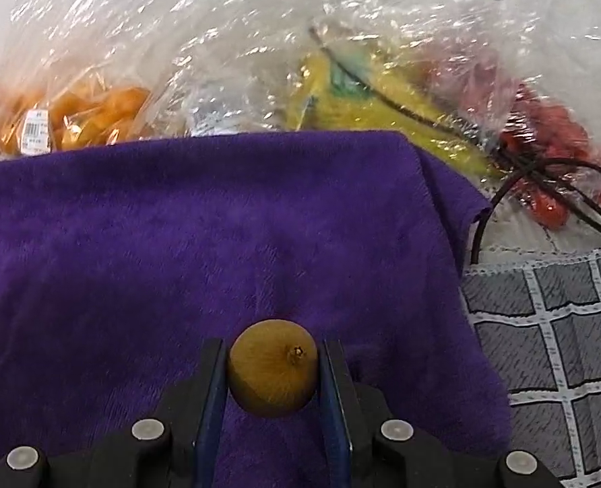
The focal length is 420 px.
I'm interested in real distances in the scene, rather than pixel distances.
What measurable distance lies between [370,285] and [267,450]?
3.22 inches

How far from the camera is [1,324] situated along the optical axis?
17.5 centimetres

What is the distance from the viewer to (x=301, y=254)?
0.650ft

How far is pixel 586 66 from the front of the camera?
225mm

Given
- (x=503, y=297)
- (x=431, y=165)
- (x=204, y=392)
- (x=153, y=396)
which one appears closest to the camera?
(x=204, y=392)

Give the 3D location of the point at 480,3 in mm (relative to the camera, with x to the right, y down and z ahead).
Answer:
(96, -125, 175)

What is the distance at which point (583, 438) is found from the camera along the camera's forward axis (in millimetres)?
126

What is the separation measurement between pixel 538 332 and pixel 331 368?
119 millimetres

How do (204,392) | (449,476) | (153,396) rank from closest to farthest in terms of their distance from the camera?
(449,476), (204,392), (153,396)

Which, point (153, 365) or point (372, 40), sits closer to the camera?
point (153, 365)

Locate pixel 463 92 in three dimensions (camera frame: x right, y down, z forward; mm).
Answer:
(92, -84, 209)

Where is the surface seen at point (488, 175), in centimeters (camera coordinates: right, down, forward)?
(10.7, -3.9, 21.7)

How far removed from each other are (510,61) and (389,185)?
0.10 m

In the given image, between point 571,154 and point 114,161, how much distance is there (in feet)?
0.90

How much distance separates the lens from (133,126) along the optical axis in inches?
10.08

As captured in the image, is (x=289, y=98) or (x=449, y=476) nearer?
(x=449, y=476)

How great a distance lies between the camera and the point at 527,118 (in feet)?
0.68

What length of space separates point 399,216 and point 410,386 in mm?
78

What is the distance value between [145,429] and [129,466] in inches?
0.45

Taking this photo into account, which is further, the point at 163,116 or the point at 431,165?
the point at 163,116

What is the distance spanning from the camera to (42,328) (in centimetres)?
17.4

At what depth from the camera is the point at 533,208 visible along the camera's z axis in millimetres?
212

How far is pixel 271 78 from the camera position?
0.760ft
